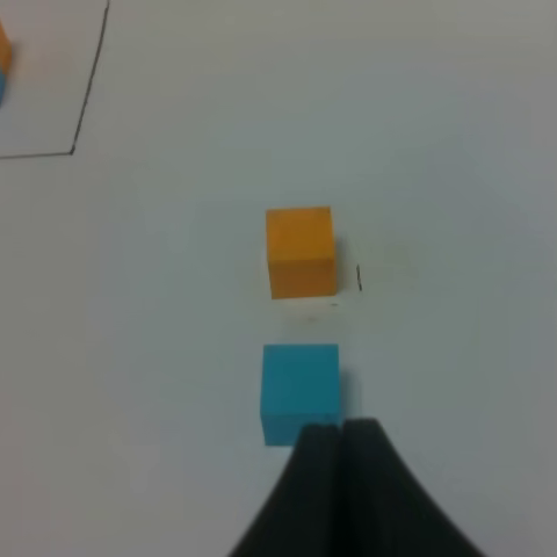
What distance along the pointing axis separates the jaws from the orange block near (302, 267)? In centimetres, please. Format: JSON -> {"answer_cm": 28.3}
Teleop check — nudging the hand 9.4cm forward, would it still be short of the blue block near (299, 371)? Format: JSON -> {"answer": true}
